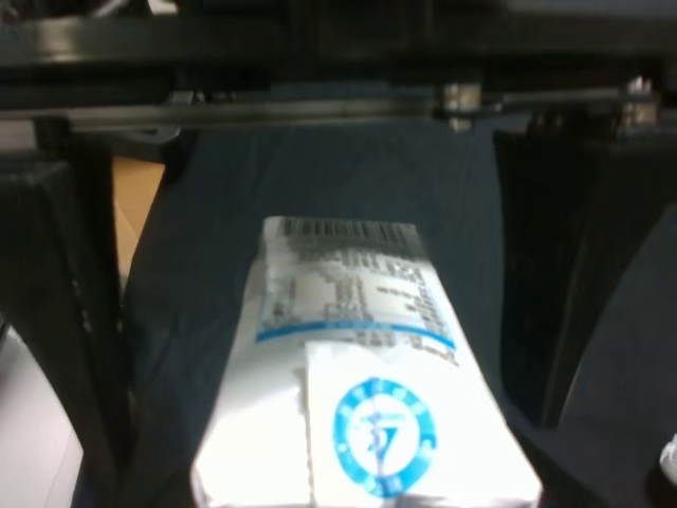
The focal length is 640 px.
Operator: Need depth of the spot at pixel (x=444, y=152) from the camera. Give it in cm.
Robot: about 47.4 cm
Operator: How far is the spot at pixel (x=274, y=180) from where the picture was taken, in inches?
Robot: about 18.1 in
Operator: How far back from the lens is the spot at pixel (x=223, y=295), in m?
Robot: about 0.424 m
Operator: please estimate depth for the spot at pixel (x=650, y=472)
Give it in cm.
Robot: about 41.3 cm
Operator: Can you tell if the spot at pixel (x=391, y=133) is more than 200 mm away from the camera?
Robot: yes
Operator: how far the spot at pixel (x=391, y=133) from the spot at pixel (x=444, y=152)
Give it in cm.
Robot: about 4.1 cm
